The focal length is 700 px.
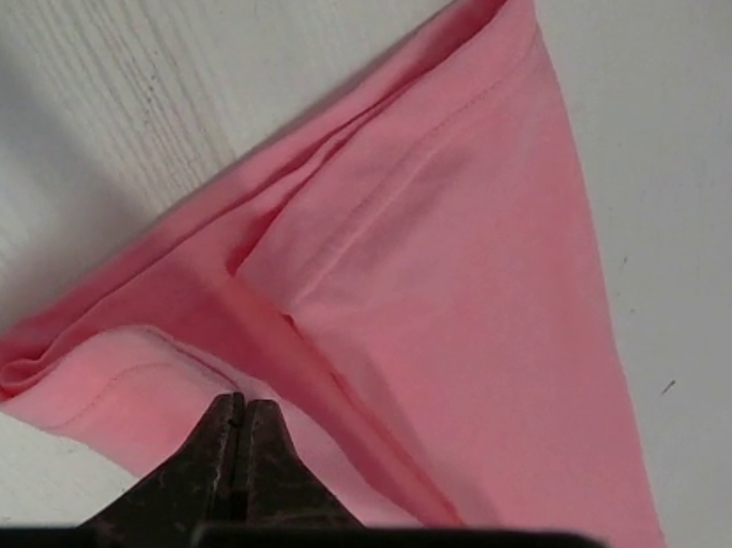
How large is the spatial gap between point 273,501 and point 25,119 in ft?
0.425

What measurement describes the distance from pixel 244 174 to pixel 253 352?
0.065 meters

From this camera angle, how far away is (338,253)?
225 mm

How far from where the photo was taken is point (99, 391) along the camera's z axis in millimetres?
199

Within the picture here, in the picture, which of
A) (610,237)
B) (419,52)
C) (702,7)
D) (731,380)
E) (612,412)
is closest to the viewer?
(419,52)

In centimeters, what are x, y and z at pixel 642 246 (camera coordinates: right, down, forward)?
(12.2, -1.1, 32.9)

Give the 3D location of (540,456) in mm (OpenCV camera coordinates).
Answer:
(94, 100, 384)

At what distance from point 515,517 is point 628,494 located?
4.26 inches

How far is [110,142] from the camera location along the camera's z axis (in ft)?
0.597

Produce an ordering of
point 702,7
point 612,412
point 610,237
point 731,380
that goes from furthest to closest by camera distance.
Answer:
point 731,380 > point 612,412 > point 610,237 > point 702,7

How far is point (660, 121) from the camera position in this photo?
29.0cm

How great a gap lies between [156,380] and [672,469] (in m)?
0.399

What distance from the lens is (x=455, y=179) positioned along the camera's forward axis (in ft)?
0.796

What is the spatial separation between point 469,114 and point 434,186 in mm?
25

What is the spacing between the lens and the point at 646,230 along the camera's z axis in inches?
12.72

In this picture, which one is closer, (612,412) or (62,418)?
(62,418)

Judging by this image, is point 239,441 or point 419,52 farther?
point 419,52

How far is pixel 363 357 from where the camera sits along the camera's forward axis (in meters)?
0.264

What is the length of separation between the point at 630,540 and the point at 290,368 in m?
0.369

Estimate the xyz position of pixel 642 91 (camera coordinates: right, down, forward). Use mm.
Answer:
(100, -66, 275)

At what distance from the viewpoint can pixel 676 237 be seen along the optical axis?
0.337 metres

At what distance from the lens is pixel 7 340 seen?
192 mm

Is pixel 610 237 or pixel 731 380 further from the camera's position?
pixel 731 380
